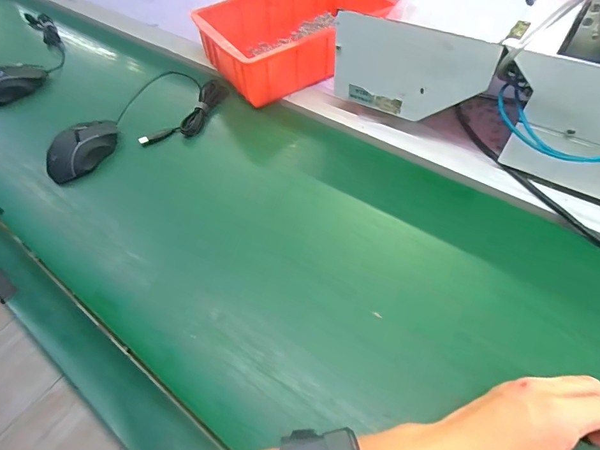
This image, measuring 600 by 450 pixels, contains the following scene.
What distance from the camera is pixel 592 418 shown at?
25.8 centimetres

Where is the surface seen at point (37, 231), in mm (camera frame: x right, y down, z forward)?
(-360, 8, 492)

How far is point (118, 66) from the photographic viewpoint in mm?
813

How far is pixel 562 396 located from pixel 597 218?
27.0cm

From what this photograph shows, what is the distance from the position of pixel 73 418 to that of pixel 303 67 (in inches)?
45.75

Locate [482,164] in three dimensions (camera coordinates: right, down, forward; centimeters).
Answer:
(23.9, -8.0, 50.1)

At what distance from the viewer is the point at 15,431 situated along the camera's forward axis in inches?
42.64

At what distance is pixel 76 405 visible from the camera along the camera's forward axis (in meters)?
1.079

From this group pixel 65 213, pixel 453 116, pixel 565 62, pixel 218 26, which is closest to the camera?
pixel 565 62

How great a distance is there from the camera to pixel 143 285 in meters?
0.442

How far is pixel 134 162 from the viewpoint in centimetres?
56.6

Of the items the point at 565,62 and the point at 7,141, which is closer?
the point at 565,62

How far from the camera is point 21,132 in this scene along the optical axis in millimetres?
710

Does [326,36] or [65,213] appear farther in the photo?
[326,36]

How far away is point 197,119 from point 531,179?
472 millimetres

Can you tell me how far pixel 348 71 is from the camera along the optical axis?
20.42 inches

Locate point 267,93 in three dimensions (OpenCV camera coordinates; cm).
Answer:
(-5.3, -21.0, 58.8)

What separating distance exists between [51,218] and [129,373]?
0.894 feet

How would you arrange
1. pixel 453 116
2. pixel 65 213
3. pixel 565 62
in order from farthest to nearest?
1. pixel 453 116
2. pixel 65 213
3. pixel 565 62

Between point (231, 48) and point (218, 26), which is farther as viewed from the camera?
point (218, 26)

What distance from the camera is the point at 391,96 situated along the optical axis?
507 millimetres

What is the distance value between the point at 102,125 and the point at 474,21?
23.40 inches

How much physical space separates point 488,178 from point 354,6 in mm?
416
